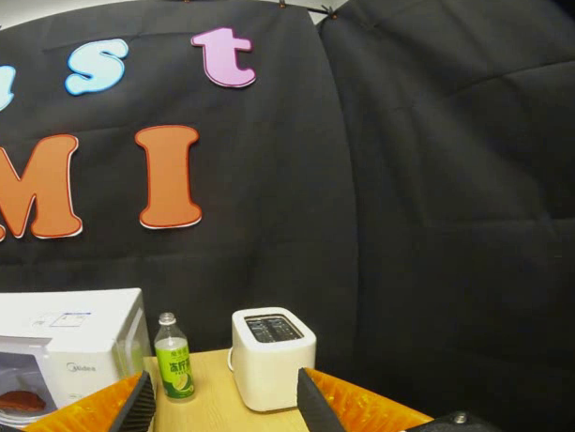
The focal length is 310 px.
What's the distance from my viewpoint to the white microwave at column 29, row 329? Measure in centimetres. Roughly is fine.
Around 24 cm
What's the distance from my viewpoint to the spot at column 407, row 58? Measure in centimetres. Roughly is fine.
Around 75 cm
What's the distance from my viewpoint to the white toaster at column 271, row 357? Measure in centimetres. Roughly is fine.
Around 41 cm
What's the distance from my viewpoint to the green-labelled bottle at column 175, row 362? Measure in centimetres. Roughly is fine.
Around 43 cm
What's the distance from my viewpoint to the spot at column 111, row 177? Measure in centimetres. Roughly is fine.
Around 66 cm
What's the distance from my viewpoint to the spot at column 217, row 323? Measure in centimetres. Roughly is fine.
Around 74 cm
